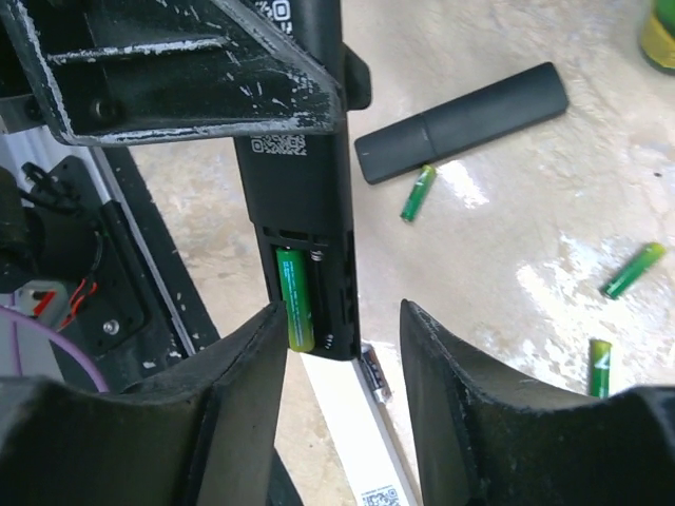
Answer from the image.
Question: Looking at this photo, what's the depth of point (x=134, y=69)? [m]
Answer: Depth: 0.117 m.

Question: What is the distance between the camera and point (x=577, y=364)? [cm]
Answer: Roughly 27.0 cm from the viewpoint.

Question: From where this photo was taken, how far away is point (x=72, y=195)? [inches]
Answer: Somewhere near 16.1 in.

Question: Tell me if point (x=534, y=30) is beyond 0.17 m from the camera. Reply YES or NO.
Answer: YES.

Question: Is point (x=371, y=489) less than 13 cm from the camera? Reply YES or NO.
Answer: NO.

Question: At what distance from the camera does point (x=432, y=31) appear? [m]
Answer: 0.323 m.

